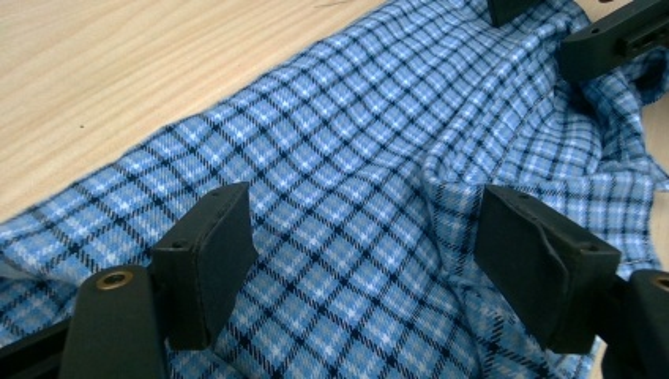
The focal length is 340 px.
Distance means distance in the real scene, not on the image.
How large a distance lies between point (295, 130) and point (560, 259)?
8.8cm

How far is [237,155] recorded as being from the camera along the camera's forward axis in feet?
0.37

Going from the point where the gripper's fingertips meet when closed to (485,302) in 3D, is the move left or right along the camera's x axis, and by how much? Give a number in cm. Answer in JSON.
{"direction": "right", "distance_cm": 2.8}

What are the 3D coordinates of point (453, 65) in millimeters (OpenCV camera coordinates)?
(58, -60, 166)

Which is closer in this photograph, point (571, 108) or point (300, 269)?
point (300, 269)

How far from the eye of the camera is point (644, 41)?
0.14 metres

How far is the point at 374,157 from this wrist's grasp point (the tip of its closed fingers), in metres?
0.03

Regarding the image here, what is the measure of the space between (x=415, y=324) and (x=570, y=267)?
1.80 inches

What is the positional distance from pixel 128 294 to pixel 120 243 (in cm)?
3.6

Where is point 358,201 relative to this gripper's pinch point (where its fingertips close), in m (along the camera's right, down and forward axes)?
(-0.002, -0.004, -0.002)

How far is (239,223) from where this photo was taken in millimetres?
82

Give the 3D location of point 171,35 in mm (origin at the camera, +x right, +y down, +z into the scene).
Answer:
(-86, -81, 178)

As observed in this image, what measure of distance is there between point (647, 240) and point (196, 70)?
0.19 metres

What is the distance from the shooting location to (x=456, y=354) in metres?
0.09

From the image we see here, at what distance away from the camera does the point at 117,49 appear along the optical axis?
167mm

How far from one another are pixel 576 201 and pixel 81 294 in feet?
0.43

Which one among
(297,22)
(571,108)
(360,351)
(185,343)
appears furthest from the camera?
(297,22)

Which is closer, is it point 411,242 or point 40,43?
point 411,242

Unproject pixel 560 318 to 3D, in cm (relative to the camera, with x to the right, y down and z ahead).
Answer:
(4.4, 2.5, 6.6)

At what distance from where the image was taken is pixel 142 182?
0.334ft

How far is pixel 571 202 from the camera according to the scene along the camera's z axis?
108mm

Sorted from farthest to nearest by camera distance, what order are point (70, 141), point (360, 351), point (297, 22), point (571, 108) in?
point (297, 22) > point (571, 108) > point (70, 141) > point (360, 351)

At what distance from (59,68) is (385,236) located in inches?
6.45

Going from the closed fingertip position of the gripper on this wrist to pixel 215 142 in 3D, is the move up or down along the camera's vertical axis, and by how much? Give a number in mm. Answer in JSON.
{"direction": "up", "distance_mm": 23}

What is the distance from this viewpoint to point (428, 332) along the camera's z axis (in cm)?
9.7

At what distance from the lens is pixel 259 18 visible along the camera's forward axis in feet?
0.65

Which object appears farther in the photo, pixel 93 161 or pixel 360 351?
pixel 93 161
